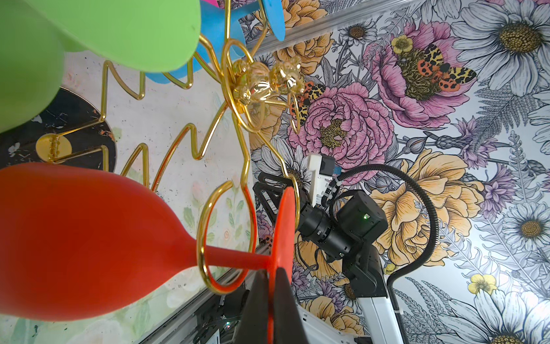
If I'm looking through this camera, how far away is pixel [249, 326]?
(a) 0.068 m
(b) 0.125 m
(c) 0.020 m
(d) 0.037 m
Answer:
(a)
How far is pixel [427, 112] away from pixel [249, 326]?
(a) 0.820 m
(b) 1.564 m
Answer:
(a)
How much distance separates the camera from pixel [476, 122]?
(a) 0.201 m
(b) 0.652 m
(c) 0.362 m
Answer:
(b)
Need depth of pixel [400, 108] from the camera.
(a) 0.718 m
(b) 1.492 m
Answer:
(a)
Estimate the camera's range to pixel [340, 288].
(a) 1.363 m
(b) 0.800 m
Answer:
(b)
distance camera pixel [427, 112]
(a) 0.693 m
(b) 0.413 m
(c) 1.161 m
Answer:
(a)
Estimate the camera's range to pixel [385, 204].
(a) 0.747 m
(b) 1.205 m
Answer:
(a)
